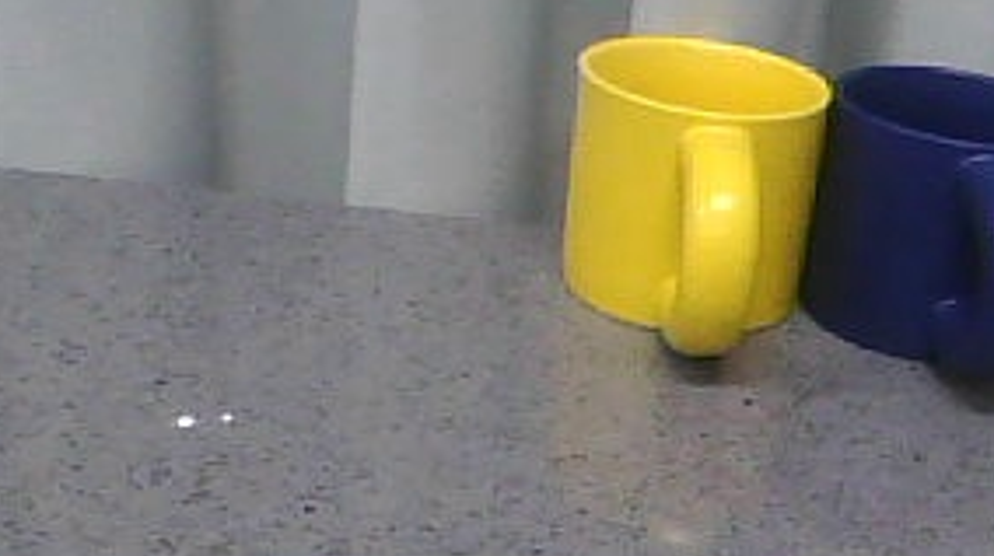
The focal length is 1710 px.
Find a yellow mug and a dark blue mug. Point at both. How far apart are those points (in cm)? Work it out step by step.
Yellow mug: at (698, 127), depth ≈ 55.9 cm
Dark blue mug: at (932, 257), depth ≈ 58.2 cm
Difference in the image plane ≈ 8.9 cm
Depth difference = 58.2 - 55.9 = 2.3 cm
Straight-line distance = √(difference in the image plane² + depth difference²) = √(8.9² + 2.3²) = 9.2 cm
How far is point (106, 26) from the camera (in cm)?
63.4
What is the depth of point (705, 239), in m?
0.540
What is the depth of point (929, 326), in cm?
59.4
